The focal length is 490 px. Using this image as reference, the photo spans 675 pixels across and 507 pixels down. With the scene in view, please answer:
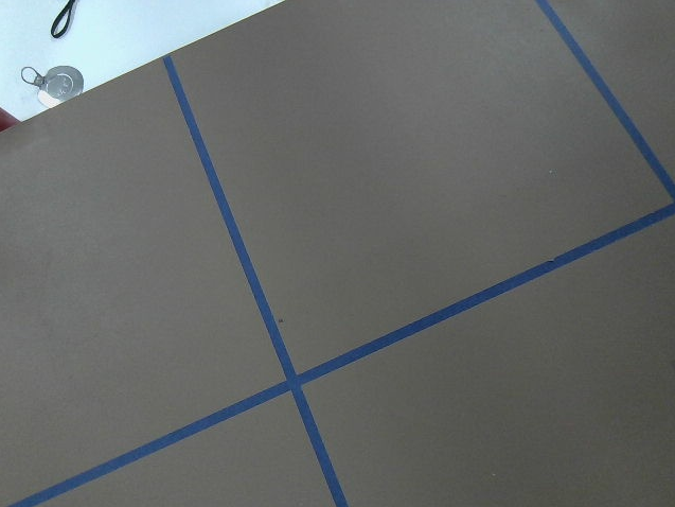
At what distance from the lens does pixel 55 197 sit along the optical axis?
543 mm

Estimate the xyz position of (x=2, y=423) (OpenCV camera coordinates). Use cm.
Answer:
(-33.4, 17.0, 48.7)

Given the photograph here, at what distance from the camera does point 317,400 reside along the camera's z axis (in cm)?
45.8

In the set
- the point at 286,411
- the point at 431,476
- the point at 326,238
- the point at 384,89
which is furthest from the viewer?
the point at 384,89

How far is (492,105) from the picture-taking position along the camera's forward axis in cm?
51.1

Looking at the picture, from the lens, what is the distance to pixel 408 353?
459 mm

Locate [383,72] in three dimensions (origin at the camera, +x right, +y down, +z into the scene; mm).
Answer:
(49, -196, 534)

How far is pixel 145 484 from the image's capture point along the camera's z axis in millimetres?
458

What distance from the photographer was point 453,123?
0.511 metres

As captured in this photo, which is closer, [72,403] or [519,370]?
[519,370]

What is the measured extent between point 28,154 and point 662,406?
696mm

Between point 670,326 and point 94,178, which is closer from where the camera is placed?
point 670,326

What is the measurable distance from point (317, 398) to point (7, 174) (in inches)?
17.05

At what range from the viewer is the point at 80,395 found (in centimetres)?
48.5

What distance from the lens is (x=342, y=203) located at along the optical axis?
503mm

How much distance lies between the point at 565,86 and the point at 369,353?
0.338 m

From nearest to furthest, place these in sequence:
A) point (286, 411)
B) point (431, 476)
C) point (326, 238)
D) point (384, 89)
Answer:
point (431, 476), point (286, 411), point (326, 238), point (384, 89)

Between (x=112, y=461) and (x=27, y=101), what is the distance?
1.731 feet

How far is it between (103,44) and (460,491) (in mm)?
735

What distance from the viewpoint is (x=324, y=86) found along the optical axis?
539mm

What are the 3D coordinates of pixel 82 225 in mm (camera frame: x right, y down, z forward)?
(-276, -30, 531)

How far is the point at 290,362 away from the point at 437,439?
0.151 meters

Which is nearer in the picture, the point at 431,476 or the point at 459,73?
the point at 431,476
